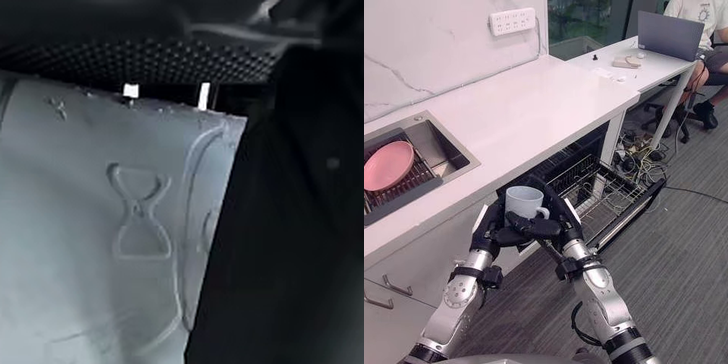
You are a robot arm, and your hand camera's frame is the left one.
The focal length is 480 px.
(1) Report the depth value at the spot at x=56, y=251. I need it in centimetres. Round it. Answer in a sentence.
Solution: From the viewpoint of this photo, the spot at x=56, y=251 is 8 centimetres away.
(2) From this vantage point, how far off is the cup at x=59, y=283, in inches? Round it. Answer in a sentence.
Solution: From the viewpoint of this photo, the cup at x=59, y=283 is 3 inches away.
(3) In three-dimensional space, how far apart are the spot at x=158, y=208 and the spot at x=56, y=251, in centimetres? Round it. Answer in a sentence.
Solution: The estimated distance from the spot at x=56, y=251 to the spot at x=158, y=208 is 2 centimetres.
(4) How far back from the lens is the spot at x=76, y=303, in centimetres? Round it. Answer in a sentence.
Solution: The distance between the lens and the spot at x=76, y=303 is 8 centimetres.
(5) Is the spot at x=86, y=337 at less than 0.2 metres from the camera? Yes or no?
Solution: Yes.
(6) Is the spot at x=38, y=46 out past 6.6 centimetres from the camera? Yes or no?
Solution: Yes.
